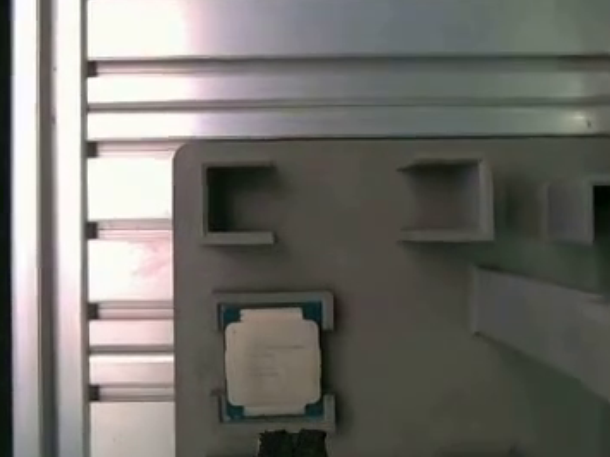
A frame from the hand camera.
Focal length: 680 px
- What's the camera's distance to the spot at pixel (186, 286)? Measure in cm. No need to be exact.
= 33
- Where along the depth axis is the spot at pixel (471, 189), counting from the camera? Measure in cm. No need to be exact.
= 31
- Camera distance of the spot at pixel (146, 196)? Measure in cm. No need to be exact.
= 33
